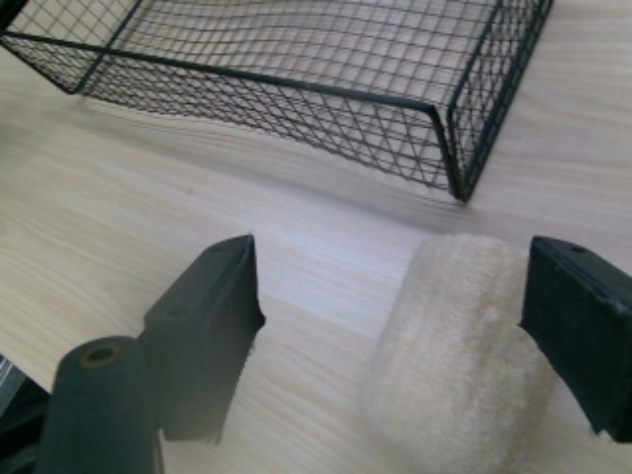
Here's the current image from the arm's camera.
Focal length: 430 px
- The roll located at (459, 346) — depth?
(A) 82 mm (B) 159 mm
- B
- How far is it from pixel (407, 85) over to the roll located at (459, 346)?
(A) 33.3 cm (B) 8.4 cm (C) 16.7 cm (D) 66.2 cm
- C
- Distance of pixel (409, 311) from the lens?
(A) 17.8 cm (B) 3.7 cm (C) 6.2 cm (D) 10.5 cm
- A
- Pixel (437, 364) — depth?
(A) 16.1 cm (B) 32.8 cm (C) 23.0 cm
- A
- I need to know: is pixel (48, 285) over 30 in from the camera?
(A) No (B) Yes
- A
